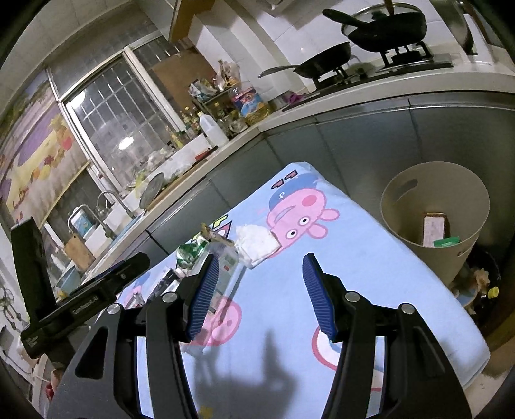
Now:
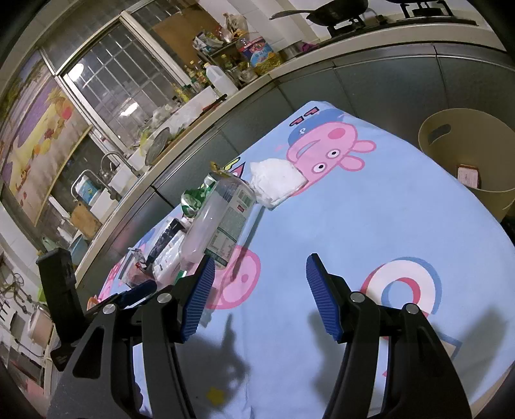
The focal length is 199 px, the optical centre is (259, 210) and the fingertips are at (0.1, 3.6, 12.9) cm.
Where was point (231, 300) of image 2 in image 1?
[219, 339]
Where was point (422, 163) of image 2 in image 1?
[374, 231]
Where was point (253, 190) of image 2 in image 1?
[237, 251]
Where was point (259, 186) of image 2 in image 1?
[242, 248]
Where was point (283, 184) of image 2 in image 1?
[261, 248]
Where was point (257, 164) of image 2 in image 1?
[241, 228]
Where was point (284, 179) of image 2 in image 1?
[262, 243]
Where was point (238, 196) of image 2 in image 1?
[224, 258]
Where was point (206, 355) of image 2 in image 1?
[200, 379]
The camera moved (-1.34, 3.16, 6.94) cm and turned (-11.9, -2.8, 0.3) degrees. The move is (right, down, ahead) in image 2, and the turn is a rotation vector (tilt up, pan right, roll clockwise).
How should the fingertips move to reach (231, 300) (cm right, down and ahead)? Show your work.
Same point in image 1: (219, 339)
Lens distortion: too large to triangulate
Estimated depth: about 22.5 cm
Right of the camera: about -3.4 cm
Down from the camera: about 11.0 cm
From the fingertips = (right, down, depth) - fingertips = (-3.4, 11.0, 22.5) - (0.1, 3.6, 12.9) = (-3.5, 7.4, 9.6) cm
Would closing now pinch that exact spot? no
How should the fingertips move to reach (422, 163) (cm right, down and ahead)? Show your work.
Same point in image 1: (374, 231)
Lens distortion: too large to triangulate
Estimated depth: about 16.4 cm
Right of the camera: about 18.5 cm
Down from the camera: about -5.4 cm
From the fingertips = (right, down, depth) - fingertips = (18.5, -5.4, 16.4) - (0.1, 3.6, 12.9) = (18.4, -9.0, 3.5) cm
Would closing now pinch that exact spot? no
